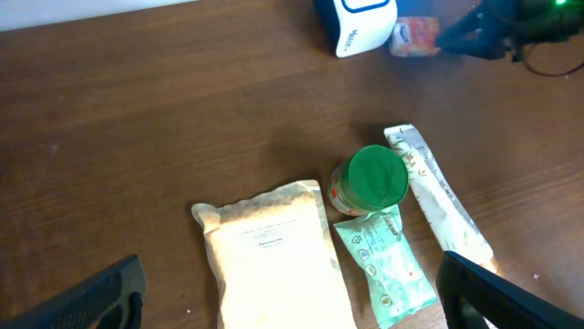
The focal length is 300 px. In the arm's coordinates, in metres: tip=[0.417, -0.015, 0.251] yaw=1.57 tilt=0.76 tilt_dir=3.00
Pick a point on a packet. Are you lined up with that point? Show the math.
Packet: pixel (270, 248)
Where the gripper would land if lowered straight down: (261, 259)
Offset right in the picture ≈ 0.009 m
Offset up in the picture ≈ 0.012 m
Picture right, in the arm's axes = (cos(yaw), sin(yaw)) = (cos(1.57), sin(1.57)) = (0.001, 1.000)
Picture up, in the arm's axes = (-sin(yaw), cos(yaw)) = (-1.000, 0.001)
Move = offset right × picture right + offset up × picture up = 0.009 × (0.001, 1.000) + 0.012 × (-1.000, 0.001) = (-0.012, 0.009) m
Goal = tip + move = (0.417, -0.015) + (-0.012, 0.009) = (0.405, -0.006) m
Distance to move = √((-0.012)² + 0.009²) = 0.015 m
Lined up (within 0.02 m)? 0.015 < 0.02, so yes
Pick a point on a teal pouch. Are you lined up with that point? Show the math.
Teal pouch: pixel (402, 293)
Where the gripper would land if lowered straight down: (261, 259)
Offset right in the picture ≈ 0.154 m
Offset up in the picture ≈ -0.036 m
Picture right, in the arm's axes = (cos(yaw), sin(yaw)) = (cos(1.57), sin(1.57)) = (0.001, 1.000)
Picture up, in the arm's axes = (-sin(yaw), cos(yaw)) = (-1.000, 0.001)
Move = offset right × picture right + offset up × picture up = 0.154 × (0.001, 1.000) + (-0.036) × (-1.000, 0.001) = (0.036, 0.154) m
Goal = tip + move = (0.417, -0.015) + (0.036, 0.154) = (0.453, 0.139) m
Distance to move = √(0.036² + 0.154²) = 0.158 m
Lined up (within 0.02 m)? 0.158 ≥ 0.02, so no
